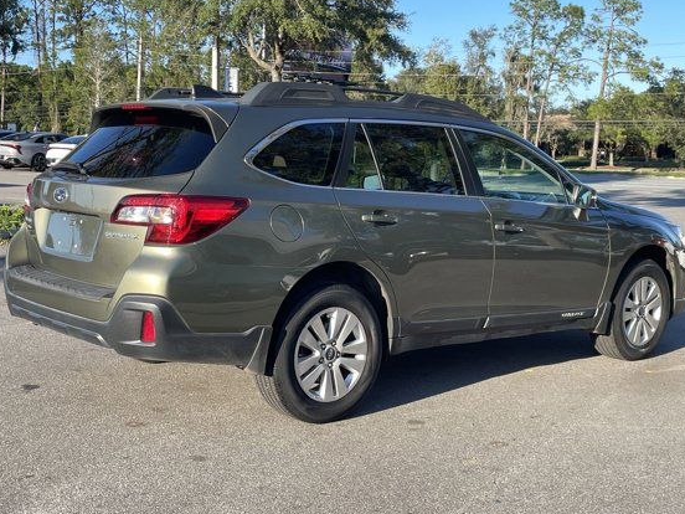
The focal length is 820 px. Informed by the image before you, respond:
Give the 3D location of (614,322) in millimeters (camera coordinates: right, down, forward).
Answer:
(2116, 506, 6384)

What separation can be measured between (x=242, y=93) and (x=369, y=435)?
227cm

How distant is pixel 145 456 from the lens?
13.8 ft

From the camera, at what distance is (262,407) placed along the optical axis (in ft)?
16.5

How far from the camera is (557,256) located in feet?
19.1

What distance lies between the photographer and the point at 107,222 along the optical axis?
4423 mm

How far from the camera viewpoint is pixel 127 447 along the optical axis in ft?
14.1

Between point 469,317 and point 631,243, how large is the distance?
174cm

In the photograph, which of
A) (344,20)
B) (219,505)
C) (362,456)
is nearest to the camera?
(219,505)

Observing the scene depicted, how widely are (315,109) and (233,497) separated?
2.31m

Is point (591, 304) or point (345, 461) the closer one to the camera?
point (345, 461)

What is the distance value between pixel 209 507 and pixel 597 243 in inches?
145

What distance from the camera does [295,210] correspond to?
4.53 m

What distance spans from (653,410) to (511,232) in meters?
1.46

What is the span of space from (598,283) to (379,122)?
7.32 feet

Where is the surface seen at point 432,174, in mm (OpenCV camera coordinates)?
(584, -536, 5339)

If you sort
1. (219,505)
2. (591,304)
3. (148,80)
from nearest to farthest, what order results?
(219,505) → (591,304) → (148,80)

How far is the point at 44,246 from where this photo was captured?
16.2 feet

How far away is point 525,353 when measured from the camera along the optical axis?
22.3 ft

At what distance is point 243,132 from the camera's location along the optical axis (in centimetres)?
452

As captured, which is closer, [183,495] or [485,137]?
[183,495]

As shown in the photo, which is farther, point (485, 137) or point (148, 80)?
point (148, 80)

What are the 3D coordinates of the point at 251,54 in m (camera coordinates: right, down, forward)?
(-3.38, -7.51, 30.47)
